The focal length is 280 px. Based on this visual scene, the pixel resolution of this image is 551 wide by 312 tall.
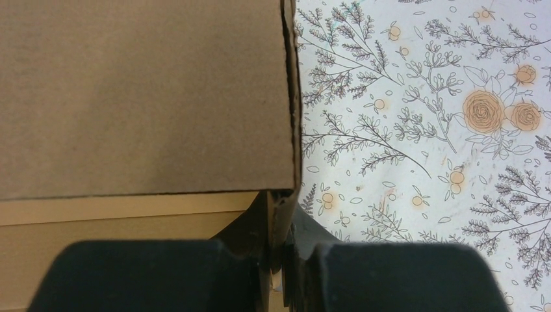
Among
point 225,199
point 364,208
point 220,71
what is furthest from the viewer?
point 364,208

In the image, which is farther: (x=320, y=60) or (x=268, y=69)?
(x=320, y=60)

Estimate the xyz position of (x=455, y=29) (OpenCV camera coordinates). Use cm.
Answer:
(16.3, -12.0, 25.6)

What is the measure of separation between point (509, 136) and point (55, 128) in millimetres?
321

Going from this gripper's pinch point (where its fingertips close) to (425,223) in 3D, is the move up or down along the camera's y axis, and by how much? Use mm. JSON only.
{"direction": "down", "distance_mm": 37}

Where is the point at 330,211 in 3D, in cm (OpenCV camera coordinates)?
(4.4, 4.4, 23.6)

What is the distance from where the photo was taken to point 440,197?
24.3 cm

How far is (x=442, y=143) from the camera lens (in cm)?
24.7

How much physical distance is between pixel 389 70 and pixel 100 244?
0.26 meters

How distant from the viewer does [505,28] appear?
0.26 metres

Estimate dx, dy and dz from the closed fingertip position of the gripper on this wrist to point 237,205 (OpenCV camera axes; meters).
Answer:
(-0.027, 0.014, 0.044)

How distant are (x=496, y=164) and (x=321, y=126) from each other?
6.37 inches

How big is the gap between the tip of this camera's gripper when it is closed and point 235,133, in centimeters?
9.5

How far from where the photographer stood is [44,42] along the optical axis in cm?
6.2

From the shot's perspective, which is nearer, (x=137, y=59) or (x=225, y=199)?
(x=137, y=59)

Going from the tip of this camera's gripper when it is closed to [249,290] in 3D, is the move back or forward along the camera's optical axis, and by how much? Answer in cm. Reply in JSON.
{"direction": "back", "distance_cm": 9.5}

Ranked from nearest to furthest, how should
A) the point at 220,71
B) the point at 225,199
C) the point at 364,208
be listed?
the point at 220,71, the point at 225,199, the point at 364,208

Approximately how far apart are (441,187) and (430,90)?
8.7cm

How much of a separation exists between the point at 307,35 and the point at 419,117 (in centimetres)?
12.2

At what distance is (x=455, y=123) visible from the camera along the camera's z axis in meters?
0.25

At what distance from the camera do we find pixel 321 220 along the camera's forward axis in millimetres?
235

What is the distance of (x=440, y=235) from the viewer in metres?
0.24

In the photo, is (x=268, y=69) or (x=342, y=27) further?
(x=342, y=27)

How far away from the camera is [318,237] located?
3.21 inches

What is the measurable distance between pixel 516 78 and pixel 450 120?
7.8cm

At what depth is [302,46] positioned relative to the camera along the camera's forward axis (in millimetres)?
245

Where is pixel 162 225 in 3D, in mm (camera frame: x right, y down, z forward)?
(-82, 47, 199)
